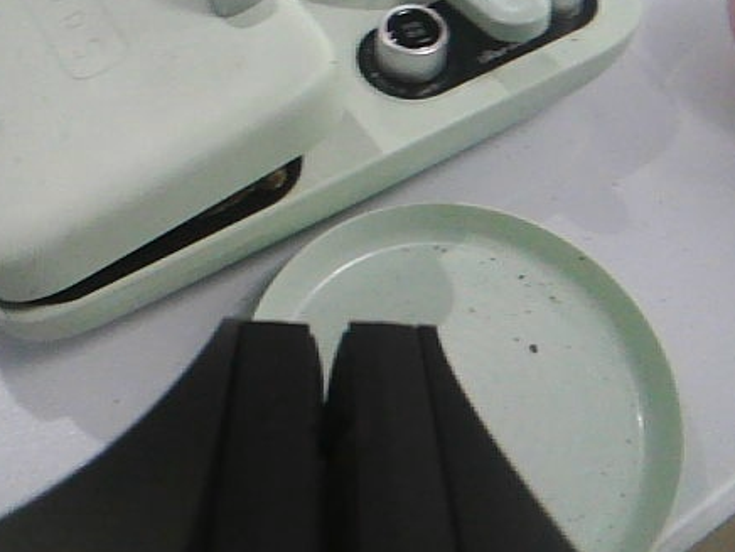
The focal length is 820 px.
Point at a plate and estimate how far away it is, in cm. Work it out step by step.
Position in the image: (555, 353)
Edge pixels: (341, 224), (676, 480)
Size in the image = √((676 − 341)² + (480 − 224)²) = 422 px
True size ≈ 17.6 cm
Distance = focal length × true size / size in the image = 820 × 17.6 / 422 = 34.2 cm
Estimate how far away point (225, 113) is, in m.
0.309
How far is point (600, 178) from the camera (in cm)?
43.5
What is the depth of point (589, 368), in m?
0.371
